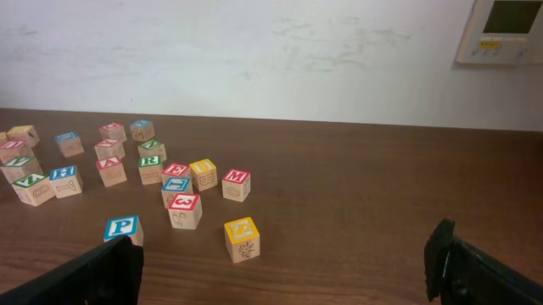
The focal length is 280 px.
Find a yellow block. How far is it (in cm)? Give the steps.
Pixel: (242, 231)
Edge pixels: (228, 234), (255, 225)
Size in the image = √((255 - 228)² + (234 - 225)²) = 28 px
Actual size ≈ 2.9 cm
Depth = focal length · actual size / size in the image = 280 · 2.9 / 28 = 29.0 cm
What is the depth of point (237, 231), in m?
0.290
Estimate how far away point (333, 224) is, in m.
0.346
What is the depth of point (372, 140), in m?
0.553
